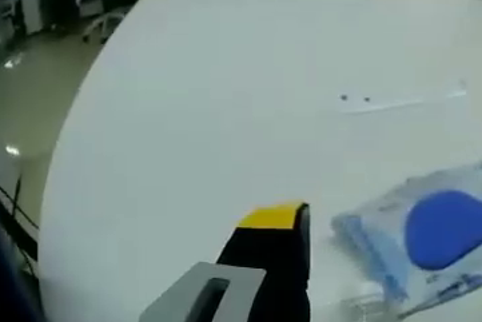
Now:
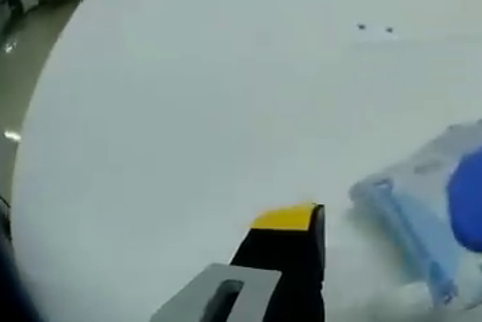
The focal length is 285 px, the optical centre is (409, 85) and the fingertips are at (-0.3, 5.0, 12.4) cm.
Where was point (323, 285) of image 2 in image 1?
[308, 284]
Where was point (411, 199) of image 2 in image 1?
[376, 230]
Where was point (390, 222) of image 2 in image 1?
[359, 247]
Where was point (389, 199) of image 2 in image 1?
[358, 230]
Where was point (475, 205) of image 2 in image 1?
[426, 236]
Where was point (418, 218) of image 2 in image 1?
[381, 244]
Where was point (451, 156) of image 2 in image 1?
[409, 199]
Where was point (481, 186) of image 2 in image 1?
[434, 221]
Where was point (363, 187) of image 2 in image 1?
[339, 220]
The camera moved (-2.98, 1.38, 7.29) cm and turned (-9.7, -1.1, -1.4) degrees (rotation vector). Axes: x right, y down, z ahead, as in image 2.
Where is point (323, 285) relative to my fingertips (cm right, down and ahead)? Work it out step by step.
Same point in image 1: (308, 284)
Lens distortion: too large to triangulate
Depth: about 13.2 cm
Right of the camera: about -5.0 cm
Down from the camera: about 11.8 cm
Offset = (right, down, depth) - fingertips = (-5.0, 11.8, 13.2) - (-0.3, 5.0, 12.4) = (-4.7, 6.8, 0.8) cm
Between the fingers? no
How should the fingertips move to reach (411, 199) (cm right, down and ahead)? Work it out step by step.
Same point in image 1: (376, 230)
Lens distortion: too large to triangulate
Depth: about 17.6 cm
Right of the camera: about 0.2 cm
Down from the camera: about 7.5 cm
Offset = (right, down, depth) - fingertips = (0.2, 7.5, 17.6) - (-0.3, 5.0, 12.4) = (0.5, 2.5, 5.2) cm
Between the fingers? no
